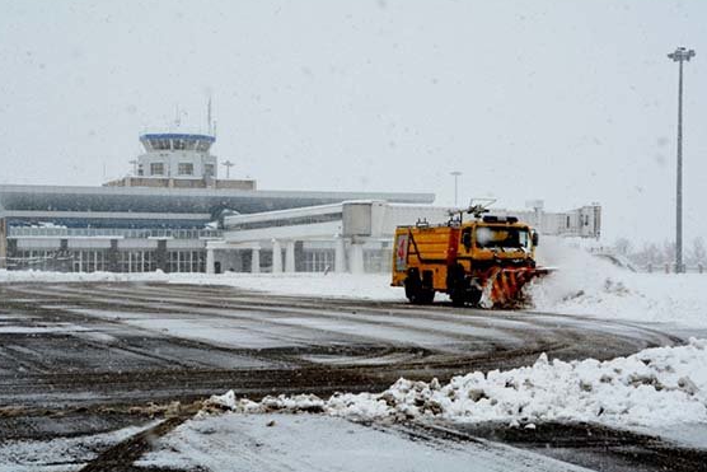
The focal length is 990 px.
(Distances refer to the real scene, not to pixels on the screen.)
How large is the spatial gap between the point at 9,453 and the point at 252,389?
363cm

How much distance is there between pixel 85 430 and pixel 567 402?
442 cm

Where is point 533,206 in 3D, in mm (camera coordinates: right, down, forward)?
(12758, -2073, 69960)

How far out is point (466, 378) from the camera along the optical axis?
1031 centimetres

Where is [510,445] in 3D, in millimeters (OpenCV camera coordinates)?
(1223, 1633, 7679)

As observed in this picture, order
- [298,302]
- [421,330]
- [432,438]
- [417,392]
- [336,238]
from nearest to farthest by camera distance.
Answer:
1. [432,438]
2. [417,392]
3. [421,330]
4. [298,302]
5. [336,238]

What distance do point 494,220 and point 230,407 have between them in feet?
65.1

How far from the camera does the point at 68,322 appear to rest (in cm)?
2113

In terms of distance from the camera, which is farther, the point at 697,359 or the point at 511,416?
the point at 697,359

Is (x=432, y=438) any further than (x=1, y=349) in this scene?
No

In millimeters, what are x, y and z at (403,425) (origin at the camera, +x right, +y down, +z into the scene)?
(432, 1631, 8486)

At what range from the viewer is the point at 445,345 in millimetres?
15946

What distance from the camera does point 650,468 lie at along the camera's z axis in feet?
23.0

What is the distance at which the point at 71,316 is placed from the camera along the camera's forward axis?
23472mm

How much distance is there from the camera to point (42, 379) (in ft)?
37.3

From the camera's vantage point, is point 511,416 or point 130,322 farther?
point 130,322

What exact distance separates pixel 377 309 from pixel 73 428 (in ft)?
62.5

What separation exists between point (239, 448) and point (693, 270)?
66306mm

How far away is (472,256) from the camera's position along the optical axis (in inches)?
1097

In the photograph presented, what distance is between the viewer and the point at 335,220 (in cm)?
6774

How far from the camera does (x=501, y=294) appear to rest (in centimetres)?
2737

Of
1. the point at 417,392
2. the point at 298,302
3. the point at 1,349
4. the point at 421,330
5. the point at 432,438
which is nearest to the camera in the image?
the point at 432,438

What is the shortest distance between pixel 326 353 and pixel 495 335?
450 centimetres
